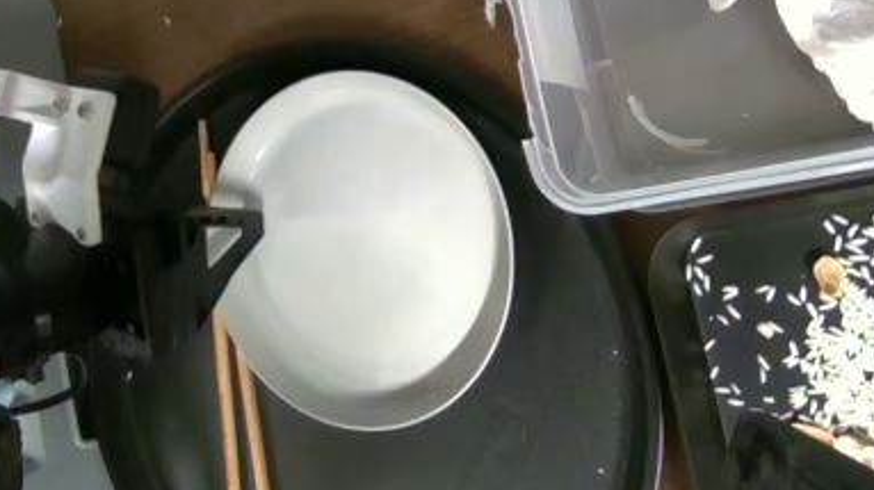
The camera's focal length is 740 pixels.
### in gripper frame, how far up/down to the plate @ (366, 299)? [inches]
down by 6.1 in

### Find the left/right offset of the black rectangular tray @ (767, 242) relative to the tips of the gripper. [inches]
right by 6.5 in

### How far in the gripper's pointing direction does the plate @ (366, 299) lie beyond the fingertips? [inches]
10.4 in

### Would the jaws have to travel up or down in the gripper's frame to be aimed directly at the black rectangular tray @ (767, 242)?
down

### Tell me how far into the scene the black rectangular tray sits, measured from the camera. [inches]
12.1 in

